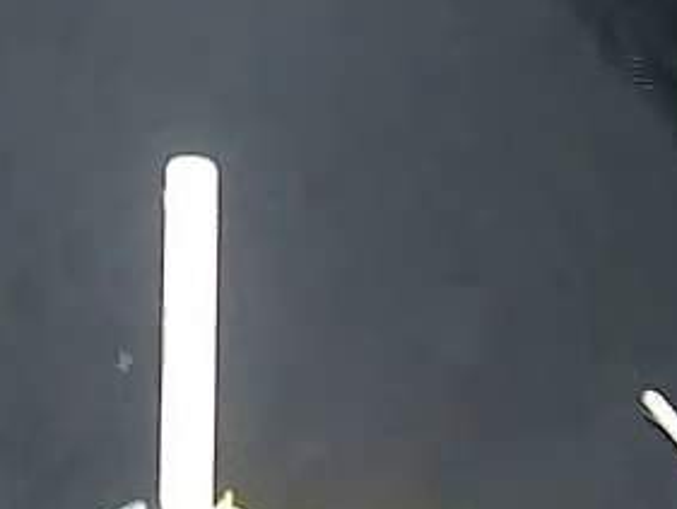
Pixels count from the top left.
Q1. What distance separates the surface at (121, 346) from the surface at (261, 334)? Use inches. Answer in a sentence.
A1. Going straight from the surface at (121, 346) to the surface at (261, 334) covers 1.8 inches.

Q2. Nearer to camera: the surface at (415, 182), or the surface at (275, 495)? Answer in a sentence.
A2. Looking at the surface at (415, 182) and the surface at (275, 495), what sits nearer the lens is the surface at (275, 495).

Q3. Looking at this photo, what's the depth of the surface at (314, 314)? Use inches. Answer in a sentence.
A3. The image puts the surface at (314, 314) at a depth of 13.7 inches.

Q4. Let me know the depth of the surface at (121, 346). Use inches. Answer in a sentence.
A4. From the look of it, the surface at (121, 346) is 12.7 inches from the camera.

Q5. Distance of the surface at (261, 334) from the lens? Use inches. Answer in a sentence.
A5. The depth of the surface at (261, 334) is 13.4 inches.

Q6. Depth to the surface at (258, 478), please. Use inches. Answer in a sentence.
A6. The surface at (258, 478) is at a depth of 12.7 inches.

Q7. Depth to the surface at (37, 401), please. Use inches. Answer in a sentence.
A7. The surface at (37, 401) has a depth from the camera of 12.1 inches.

